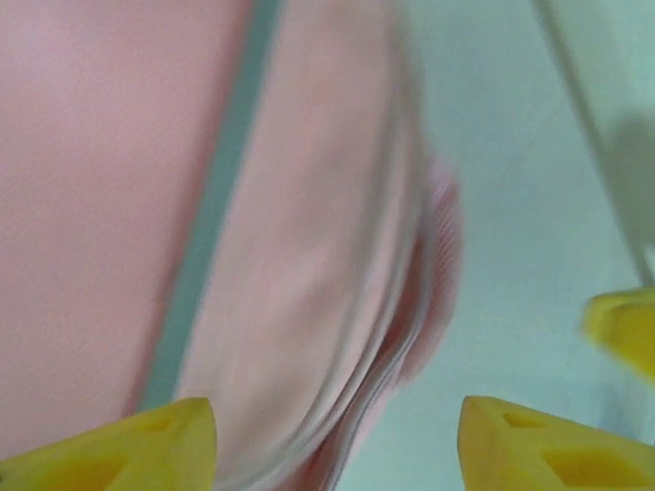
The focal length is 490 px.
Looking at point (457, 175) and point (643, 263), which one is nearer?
point (457, 175)

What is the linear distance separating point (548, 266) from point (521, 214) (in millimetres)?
53

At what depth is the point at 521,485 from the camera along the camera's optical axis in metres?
0.065

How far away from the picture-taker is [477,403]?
3.34 inches

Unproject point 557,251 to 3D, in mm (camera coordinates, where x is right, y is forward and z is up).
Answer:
(203, 431, -5)

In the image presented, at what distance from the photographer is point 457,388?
0.349 m

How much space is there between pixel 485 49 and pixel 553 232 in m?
0.171

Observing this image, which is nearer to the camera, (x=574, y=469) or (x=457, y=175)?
(x=574, y=469)

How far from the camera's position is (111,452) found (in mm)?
71

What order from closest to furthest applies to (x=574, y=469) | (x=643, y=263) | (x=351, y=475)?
(x=574, y=469) → (x=351, y=475) → (x=643, y=263)

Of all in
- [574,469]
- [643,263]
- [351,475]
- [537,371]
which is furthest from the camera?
[643,263]

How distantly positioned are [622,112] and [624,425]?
0.318 meters

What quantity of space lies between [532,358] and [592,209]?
0.172 metres

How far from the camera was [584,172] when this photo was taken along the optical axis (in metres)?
0.474

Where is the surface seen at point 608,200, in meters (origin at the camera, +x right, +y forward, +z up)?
(0.287, 0.496, 0.047)

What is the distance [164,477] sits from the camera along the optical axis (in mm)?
69

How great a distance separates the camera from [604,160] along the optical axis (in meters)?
0.514

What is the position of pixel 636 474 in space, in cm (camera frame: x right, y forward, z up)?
(4.1, 6.4, -3.0)

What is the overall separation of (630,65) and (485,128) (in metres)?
0.218

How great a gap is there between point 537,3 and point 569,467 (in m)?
0.514

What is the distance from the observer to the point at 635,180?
0.535 metres

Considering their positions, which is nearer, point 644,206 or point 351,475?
point 351,475

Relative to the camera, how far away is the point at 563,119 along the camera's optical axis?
469mm
